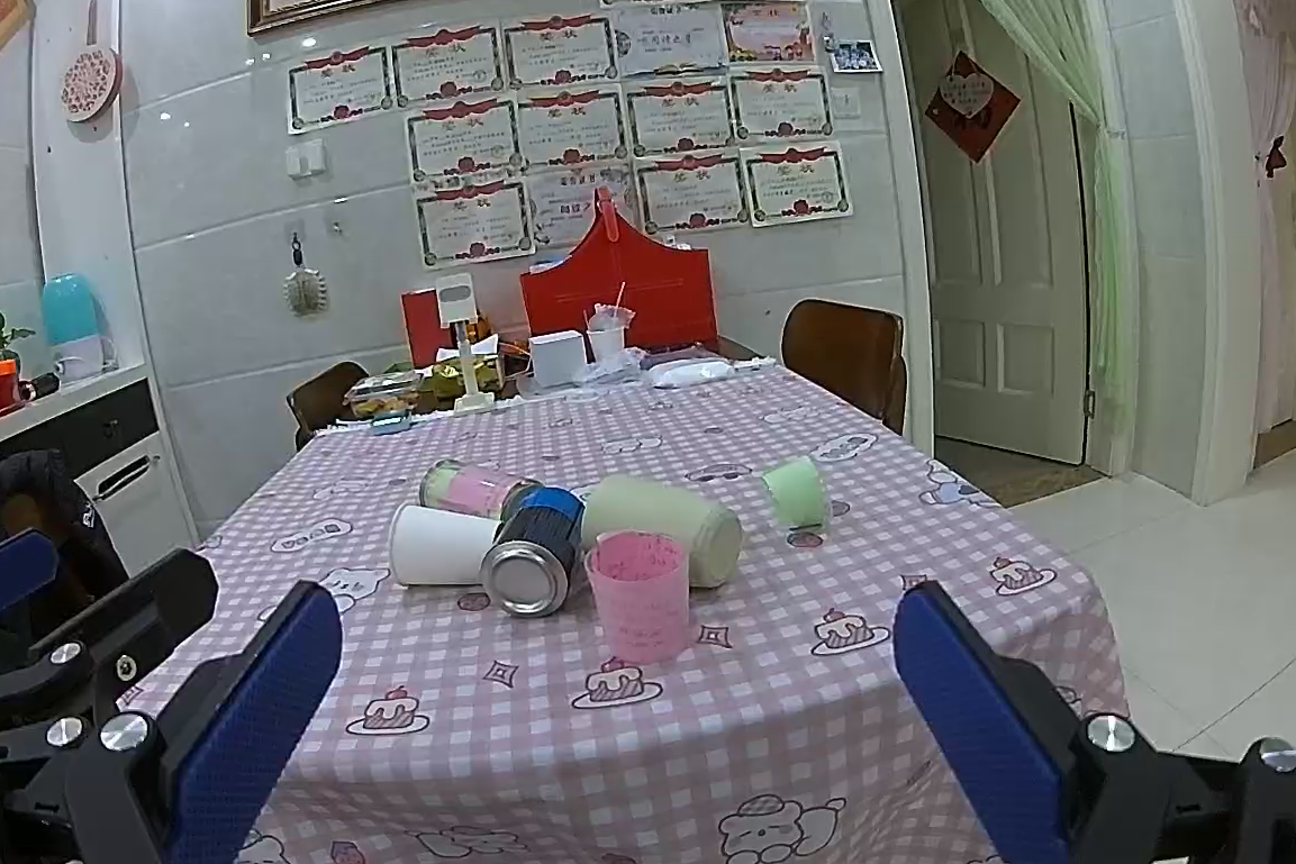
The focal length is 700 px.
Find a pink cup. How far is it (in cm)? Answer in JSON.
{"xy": [633, 571], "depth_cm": 43.9}
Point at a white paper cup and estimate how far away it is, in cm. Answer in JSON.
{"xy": [434, 545], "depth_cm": 53.7}
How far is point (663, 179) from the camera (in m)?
1.66
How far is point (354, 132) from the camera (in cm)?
155.4
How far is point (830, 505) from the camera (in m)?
0.61
